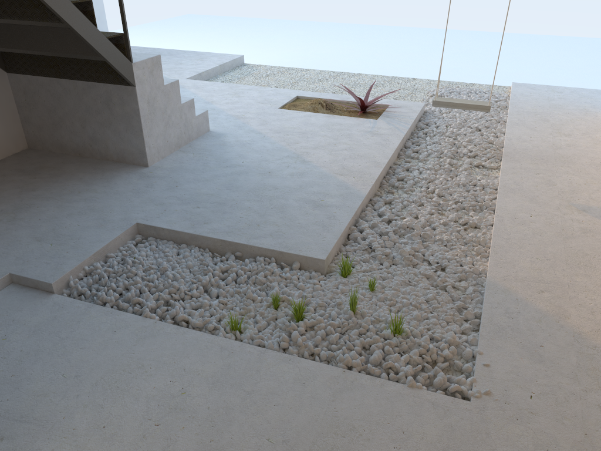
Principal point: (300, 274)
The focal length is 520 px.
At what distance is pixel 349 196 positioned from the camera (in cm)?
346

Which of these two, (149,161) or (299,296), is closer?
(299,296)

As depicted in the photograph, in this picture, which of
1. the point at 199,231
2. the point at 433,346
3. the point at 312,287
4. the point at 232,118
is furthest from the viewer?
the point at 232,118

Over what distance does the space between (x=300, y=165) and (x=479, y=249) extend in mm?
1526

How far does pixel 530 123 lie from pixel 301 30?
11123 mm

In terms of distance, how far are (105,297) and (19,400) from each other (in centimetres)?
67

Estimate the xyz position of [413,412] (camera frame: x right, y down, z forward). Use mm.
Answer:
(428, 523, 1965)

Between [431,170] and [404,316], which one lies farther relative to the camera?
[431,170]

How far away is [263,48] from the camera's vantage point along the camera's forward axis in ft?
39.8

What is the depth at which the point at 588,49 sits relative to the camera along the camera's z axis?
1238 cm

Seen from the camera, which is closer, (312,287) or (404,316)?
(404,316)

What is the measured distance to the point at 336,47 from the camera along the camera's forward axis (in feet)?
40.3

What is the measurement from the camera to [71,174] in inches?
147

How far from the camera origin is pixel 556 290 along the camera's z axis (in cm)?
266

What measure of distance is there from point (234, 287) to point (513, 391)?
1407 millimetres

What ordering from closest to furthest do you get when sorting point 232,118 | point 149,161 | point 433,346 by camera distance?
point 433,346 → point 149,161 → point 232,118

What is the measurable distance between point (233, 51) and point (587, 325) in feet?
36.4

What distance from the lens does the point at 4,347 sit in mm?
2255

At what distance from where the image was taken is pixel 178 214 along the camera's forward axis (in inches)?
127

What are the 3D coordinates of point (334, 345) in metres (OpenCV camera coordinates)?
(0.15, 0.31, 2.30)

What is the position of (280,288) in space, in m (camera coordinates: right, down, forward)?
(-0.10, 0.07, 2.70)

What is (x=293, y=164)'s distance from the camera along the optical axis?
393 cm

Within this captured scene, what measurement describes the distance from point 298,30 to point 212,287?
13.6 metres
